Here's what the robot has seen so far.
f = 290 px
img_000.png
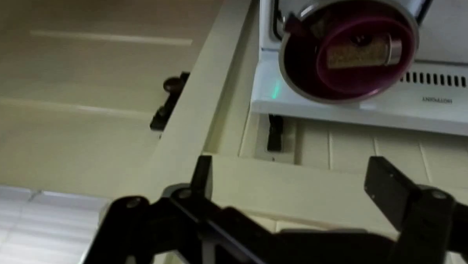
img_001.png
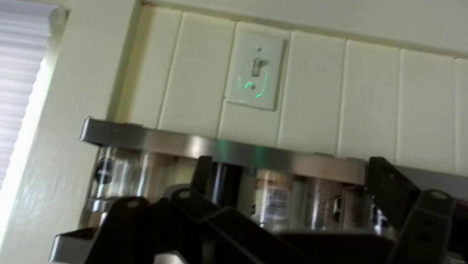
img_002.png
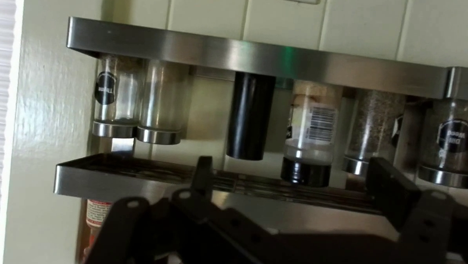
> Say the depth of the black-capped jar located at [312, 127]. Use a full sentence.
The black-capped jar located at [312, 127] appears at a camera distance of 9.7 inches.
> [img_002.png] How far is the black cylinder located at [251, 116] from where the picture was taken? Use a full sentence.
The z-distance from the camera to the black cylinder located at [251, 116] is 10.7 inches.
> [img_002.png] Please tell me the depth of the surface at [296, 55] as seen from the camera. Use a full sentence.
The estimated depth of the surface at [296, 55] from the camera is 9.0 inches.
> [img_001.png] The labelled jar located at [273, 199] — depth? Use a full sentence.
The labelled jar located at [273, 199] appears at a camera distance of 12.3 inches.
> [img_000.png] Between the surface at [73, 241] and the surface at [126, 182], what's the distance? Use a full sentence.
The distance from the surface at [73, 241] to the surface at [126, 182] is 5.8 inches.
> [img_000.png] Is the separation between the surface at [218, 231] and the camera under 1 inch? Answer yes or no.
no
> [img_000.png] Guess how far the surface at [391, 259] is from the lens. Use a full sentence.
The estimated depth of the surface at [391, 259] from the camera is 2.9 inches.
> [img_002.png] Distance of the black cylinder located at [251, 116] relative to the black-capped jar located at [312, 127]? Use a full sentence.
The Euclidean distance from the black-capped jar located at [312, 127] to the black cylinder located at [251, 116] measures 2.3 inches.
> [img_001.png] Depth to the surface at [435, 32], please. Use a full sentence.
The image puts the surface at [435, 32] at a depth of 17.2 inches.
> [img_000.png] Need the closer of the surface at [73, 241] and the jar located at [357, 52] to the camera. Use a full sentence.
Between the jar located at [357, 52] and the surface at [73, 241], the nearer to the camera turns out to be the jar located at [357, 52].
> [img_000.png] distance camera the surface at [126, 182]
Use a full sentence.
The z-distance from the camera to the surface at [126, 182] is 24.5 inches.
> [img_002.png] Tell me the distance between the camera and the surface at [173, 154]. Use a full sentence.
The surface at [173, 154] lies at roughly 13.0 inches from the camera.
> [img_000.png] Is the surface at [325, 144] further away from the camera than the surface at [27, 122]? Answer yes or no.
no
